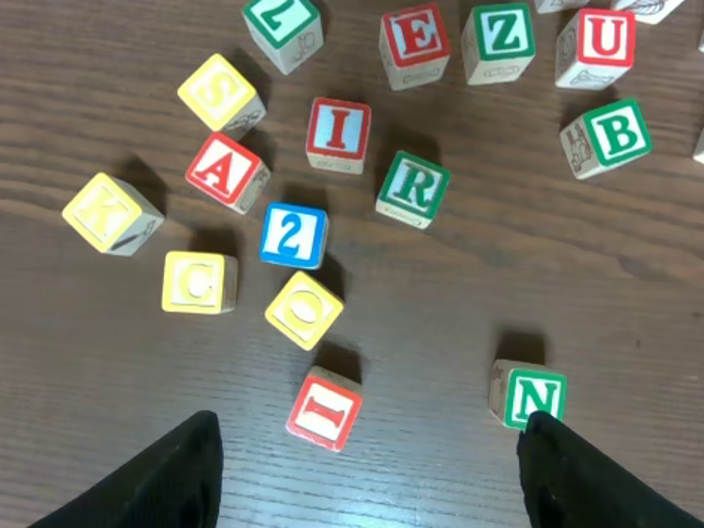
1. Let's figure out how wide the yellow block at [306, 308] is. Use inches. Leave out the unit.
1.2
